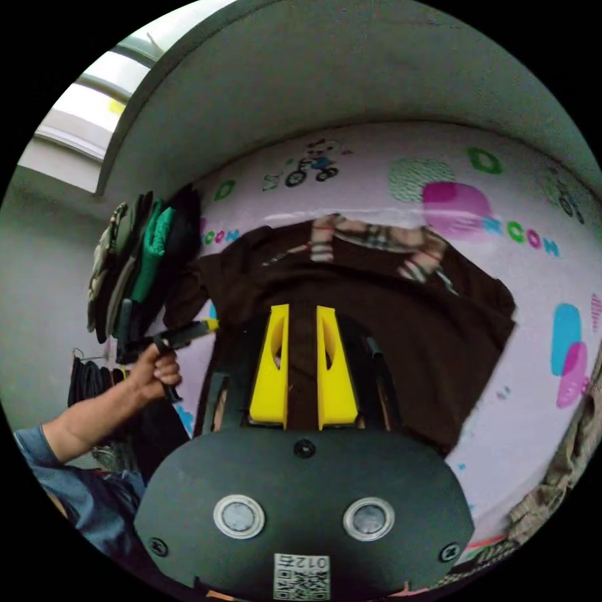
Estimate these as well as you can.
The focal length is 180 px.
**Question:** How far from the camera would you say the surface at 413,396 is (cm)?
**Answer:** Around 20.0 cm.

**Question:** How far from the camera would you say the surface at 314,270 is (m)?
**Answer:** Around 0.300 m.

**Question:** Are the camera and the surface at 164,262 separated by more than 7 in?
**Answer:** Yes.

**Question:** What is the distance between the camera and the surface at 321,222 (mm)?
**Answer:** Around 312 mm.

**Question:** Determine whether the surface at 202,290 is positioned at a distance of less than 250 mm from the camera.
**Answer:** No.

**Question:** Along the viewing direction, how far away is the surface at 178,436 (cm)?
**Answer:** Around 36.5 cm.

